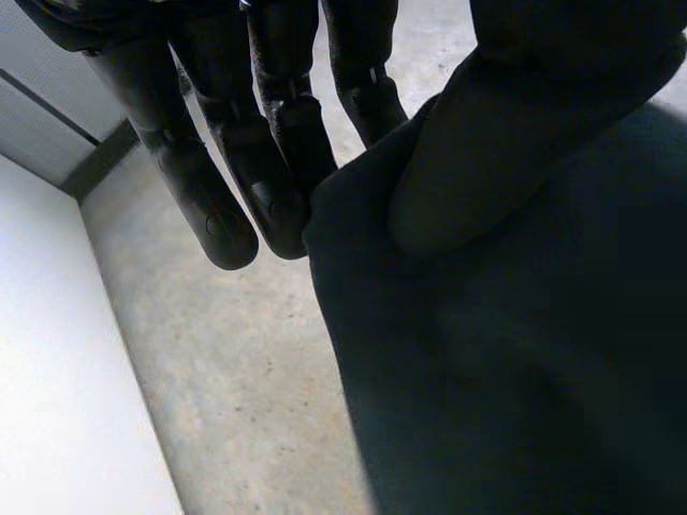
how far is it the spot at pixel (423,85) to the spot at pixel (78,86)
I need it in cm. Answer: 83.9 cm
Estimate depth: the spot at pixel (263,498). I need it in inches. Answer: 22.7 in
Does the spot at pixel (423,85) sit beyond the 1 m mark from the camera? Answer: no
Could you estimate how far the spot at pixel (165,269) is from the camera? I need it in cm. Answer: 89.7 cm
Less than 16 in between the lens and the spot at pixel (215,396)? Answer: no
